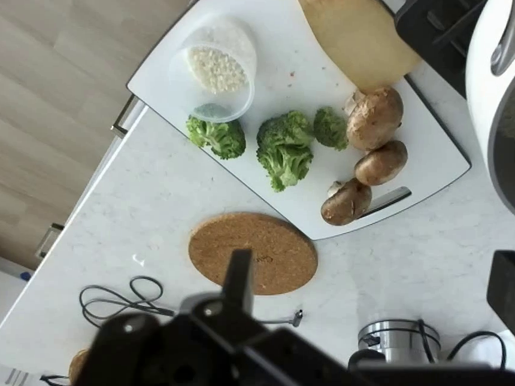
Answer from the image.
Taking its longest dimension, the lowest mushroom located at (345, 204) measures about 2 in.
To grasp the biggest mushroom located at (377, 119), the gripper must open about 2 in.
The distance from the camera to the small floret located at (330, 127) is 16 in.
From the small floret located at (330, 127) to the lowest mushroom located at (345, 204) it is 3 in.
